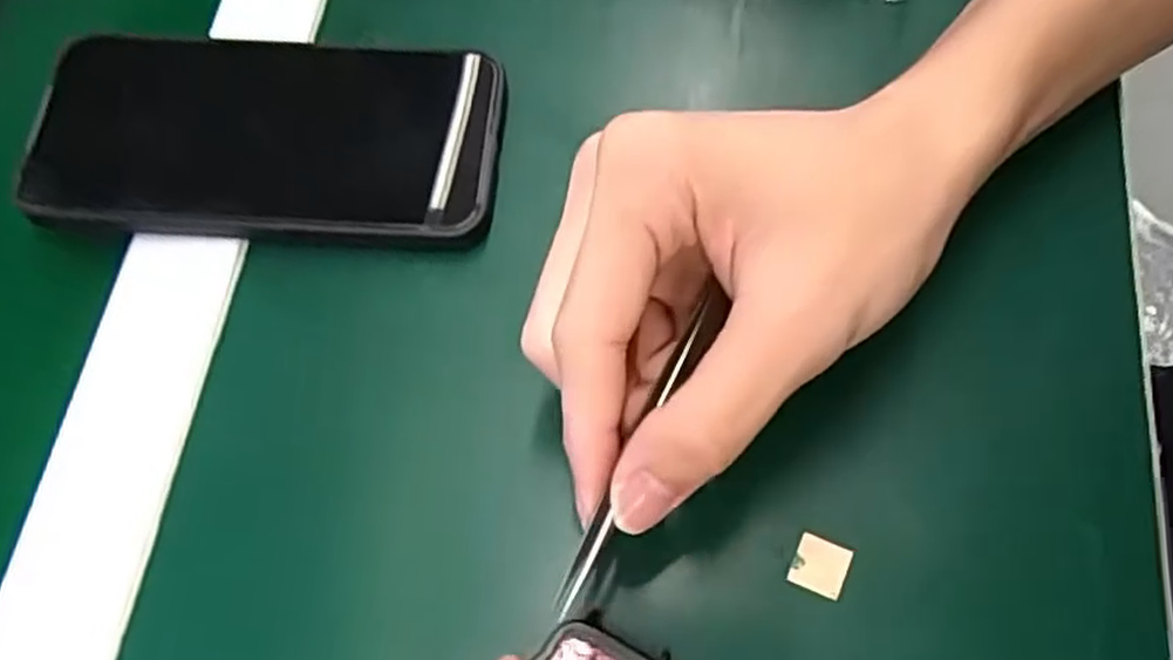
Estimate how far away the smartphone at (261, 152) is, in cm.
28.8
